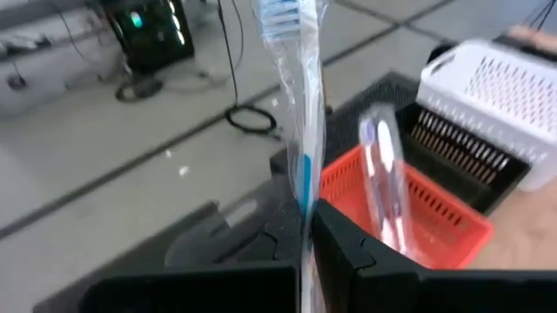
### how far away is the point at column 150, row 72 from the camera in this shot
A. 2.14 metres
B. 1.47 metres
A. 2.14 metres

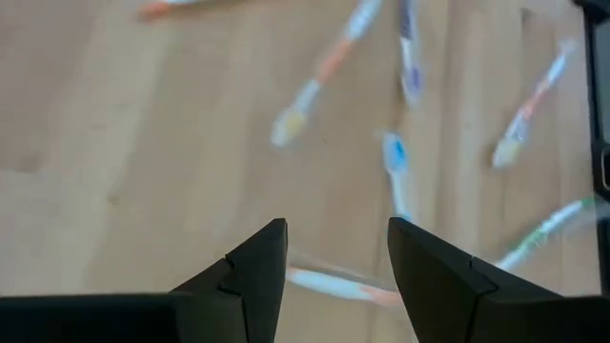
### how far away is the point at column 218, row 275 from the camera in this shot
A. 0.07 metres
B. 0.03 metres
A. 0.07 metres

